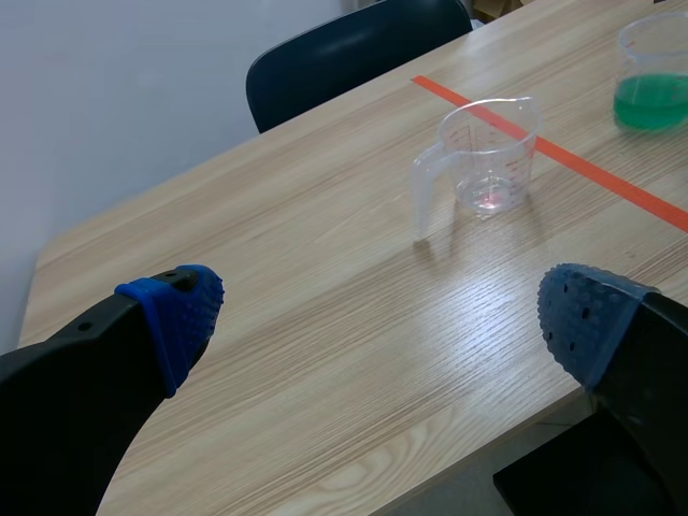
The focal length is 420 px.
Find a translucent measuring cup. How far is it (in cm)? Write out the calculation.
Location: (486, 160)
Edge pixels: (413, 181), (534, 141)
Size in pixels = √((534 - 413)² + (181 - 141)²) = 127 px
Physical size ≈ 11.1 cm
Depth = focal length × physical size / size in pixels = 420 × 11.1 / 127 = 36.7 cm
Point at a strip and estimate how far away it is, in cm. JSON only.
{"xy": [634, 194], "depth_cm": 39.2}
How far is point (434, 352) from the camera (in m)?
0.34
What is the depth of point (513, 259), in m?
0.38
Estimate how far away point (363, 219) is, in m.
0.48
